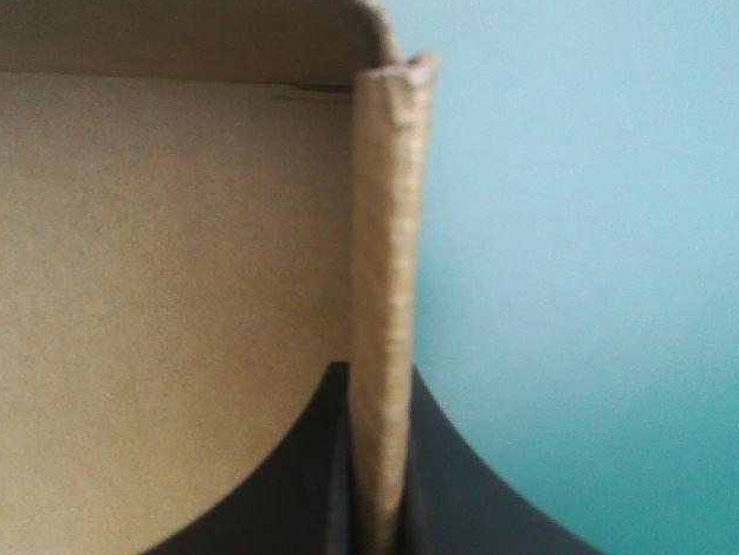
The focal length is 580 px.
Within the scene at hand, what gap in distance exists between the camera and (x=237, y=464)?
0.19m

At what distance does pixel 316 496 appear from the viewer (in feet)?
0.24

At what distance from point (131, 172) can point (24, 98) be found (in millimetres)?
31

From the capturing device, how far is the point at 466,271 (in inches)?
7.48

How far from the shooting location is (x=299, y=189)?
15.7 centimetres

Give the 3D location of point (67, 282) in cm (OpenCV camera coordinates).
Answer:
(-8.4, 0.1, 16.3)

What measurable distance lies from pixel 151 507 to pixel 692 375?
189mm

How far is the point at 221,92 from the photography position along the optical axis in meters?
0.15

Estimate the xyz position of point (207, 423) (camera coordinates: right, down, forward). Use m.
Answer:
(-0.049, 0.044, 0.180)

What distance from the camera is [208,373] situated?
6.84 inches

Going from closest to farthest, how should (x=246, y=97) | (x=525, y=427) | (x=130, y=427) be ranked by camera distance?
(x=246, y=97) < (x=130, y=427) < (x=525, y=427)

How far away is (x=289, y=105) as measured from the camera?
0.15 metres

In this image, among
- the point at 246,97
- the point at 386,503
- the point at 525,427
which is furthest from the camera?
the point at 525,427

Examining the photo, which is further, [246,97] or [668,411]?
[668,411]

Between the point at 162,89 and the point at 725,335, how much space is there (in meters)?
0.20

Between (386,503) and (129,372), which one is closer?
(386,503)

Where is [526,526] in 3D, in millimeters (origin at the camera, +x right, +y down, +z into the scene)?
(18, 28, 68)

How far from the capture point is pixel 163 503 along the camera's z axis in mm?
189

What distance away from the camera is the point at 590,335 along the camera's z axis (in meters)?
0.20

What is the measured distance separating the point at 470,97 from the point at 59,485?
0.17 metres

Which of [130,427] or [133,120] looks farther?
[130,427]

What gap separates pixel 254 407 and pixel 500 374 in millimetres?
86

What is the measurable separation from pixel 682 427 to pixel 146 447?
18.8 cm
